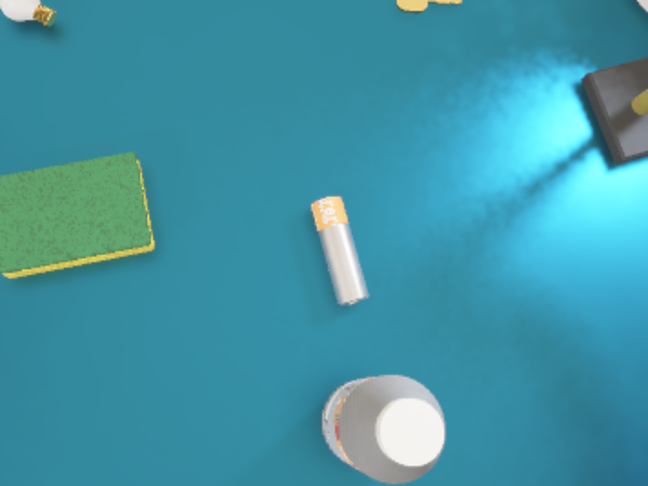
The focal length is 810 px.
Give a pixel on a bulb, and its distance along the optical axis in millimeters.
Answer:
(24, 6), 543 millimeters

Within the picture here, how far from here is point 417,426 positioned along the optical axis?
1.268ft

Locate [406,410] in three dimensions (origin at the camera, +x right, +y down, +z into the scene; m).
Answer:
(0.038, 0.078, 0.387)

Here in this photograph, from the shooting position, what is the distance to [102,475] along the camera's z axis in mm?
514

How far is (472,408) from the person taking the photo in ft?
1.79

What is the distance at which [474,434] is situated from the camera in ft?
1.78

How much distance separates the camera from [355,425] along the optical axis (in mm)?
418

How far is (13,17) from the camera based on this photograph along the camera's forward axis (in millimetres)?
548

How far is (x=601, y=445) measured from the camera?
54.9 centimetres

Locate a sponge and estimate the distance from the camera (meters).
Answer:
[68,215], 0.516 meters

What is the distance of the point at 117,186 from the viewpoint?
1.717ft

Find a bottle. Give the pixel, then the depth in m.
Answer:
[384, 428], 0.385 m
